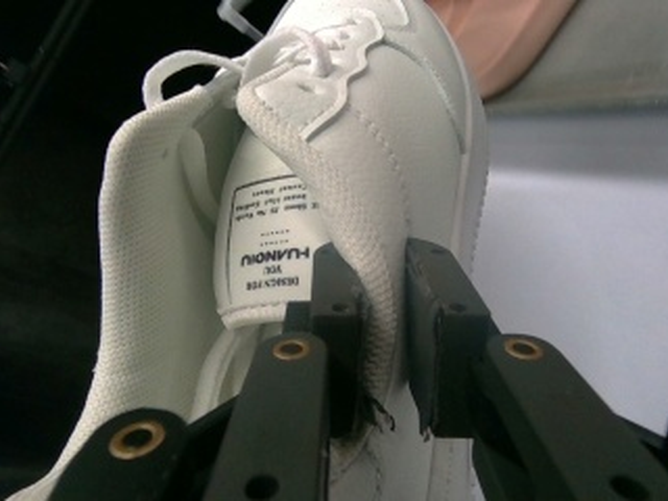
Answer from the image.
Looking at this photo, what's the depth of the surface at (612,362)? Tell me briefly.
0.223 metres from the camera.
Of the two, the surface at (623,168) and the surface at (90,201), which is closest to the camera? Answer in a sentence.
The surface at (623,168) is in front.
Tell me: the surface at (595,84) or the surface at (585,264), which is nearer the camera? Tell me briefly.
The surface at (585,264), I think.
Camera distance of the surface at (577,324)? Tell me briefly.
Somewhere near 0.243 metres.
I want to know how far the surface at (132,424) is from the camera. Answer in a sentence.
The camera is 0.059 metres from the surface at (132,424).
